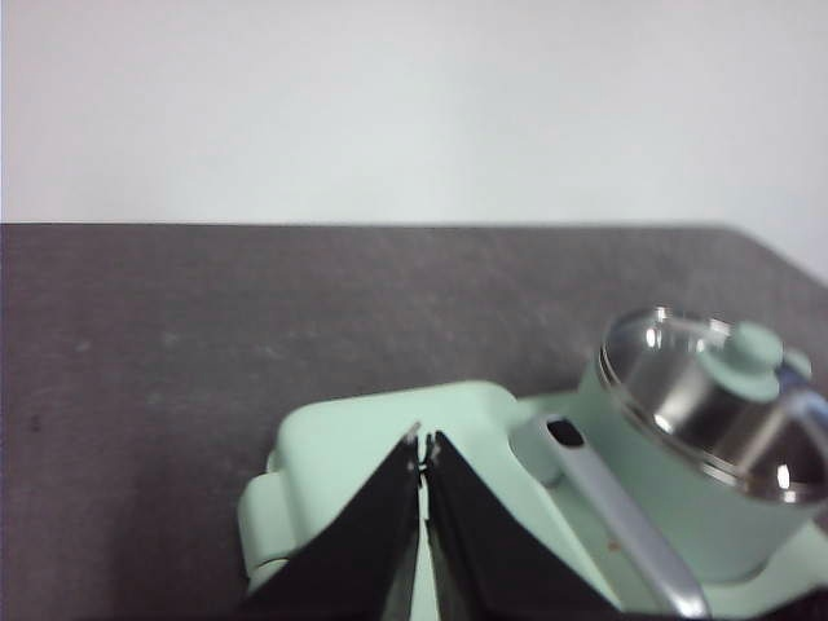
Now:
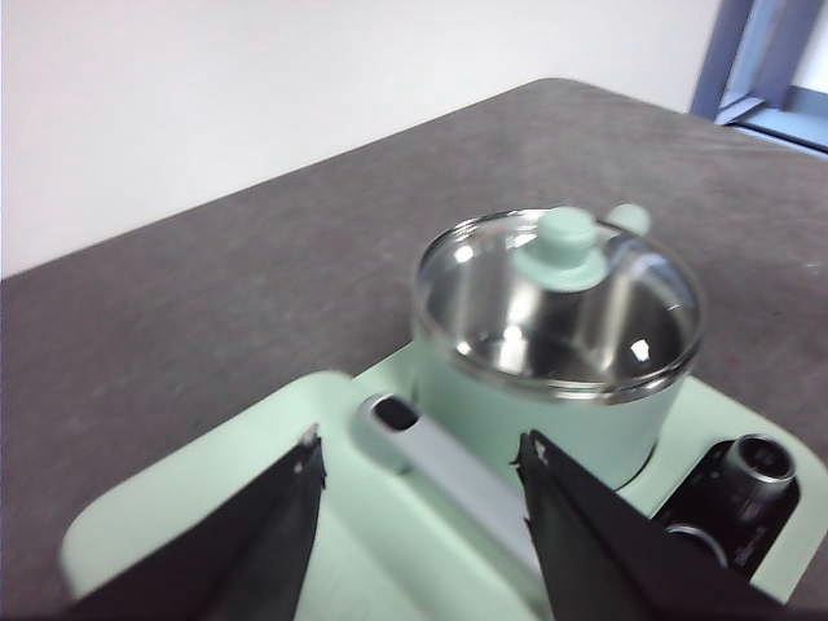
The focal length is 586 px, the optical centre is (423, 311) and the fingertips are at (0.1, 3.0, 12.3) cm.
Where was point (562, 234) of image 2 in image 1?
[754, 347]
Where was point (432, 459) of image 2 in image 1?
[589, 479]
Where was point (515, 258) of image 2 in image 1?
[700, 353]
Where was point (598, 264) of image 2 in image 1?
[774, 385]
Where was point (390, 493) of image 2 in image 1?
[534, 496]
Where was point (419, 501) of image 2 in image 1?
[558, 512]
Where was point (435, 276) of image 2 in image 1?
[621, 342]
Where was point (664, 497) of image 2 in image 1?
[759, 611]
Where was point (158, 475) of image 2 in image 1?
[341, 410]
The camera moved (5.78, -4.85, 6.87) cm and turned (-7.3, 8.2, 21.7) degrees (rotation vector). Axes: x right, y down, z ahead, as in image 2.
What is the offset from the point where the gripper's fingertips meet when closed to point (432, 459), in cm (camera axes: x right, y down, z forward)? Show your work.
In image 1: (589, 479)
Lens distortion: small
Without the rotation = (589, 479) rotated by (7.3, -8.2, -21.7) degrees = (534, 345)
Disparity in y = 345 - 459 = -114 px
Pixels from centre = 345 - 311 = 34 px
Depth = (focal length × move down - pixels from centre × move ahead) / disparity = (586 × (-4.85) - 34 × 6.87) / (-114) = (-2842.1 - 233.58) / (-114) = -3075.68 / (-114) = 27.0 cm
Right of the camera = (x - centre x) × depth / focal length = (432 - 423) × 27.0 / 586 = 0.4 cm
Down from the camera = (y - centre y) × depth / focal length = (459 - 311) × 27.0 / 586 = 6.8 cm
Offset = (right, down, depth) - fingertips = (0.4, 6.8, 27.0) - (0.1, 3.0, 12.3) = (0.3, 3.8, 14.7) cm
If I closed now, would that point be between the fingertips? no
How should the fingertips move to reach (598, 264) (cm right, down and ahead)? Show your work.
In image 1: (774, 385)
Lens distortion: small
Without the rotation = (774, 385) rotated by (7.3, -8.2, -21.7) degrees = (660, 198)
Disparity in y = 198 - 264 = -66 px
Pixels from centre = 198 - 311 = -113 px
Depth = (focal length × move down - pixels from centre × move ahead) / disparity = (586 × (-4.85) - (-113) × 6.87) / (-66) = (-2842.1 - (-776.31)) / (-66) = -2065.79 / (-66) = 31.3 cm
Right of the camera = (x - centre x) × depth / focal length = (598 - 423) × 31.3 / 586 = 9.3 cm
Down from the camera = (y - centre y) × depth / focal length = (264 - 311) × 31.3 / 586 = -2.5 cm
Offset = (right, down, depth) - fingertips = (9.3, -2.5, 31.3) - (0.1, 3.0, 12.3) = (9.2, -5.5, 19.0) cm
If I closed now, would that point be between the fingertips? no
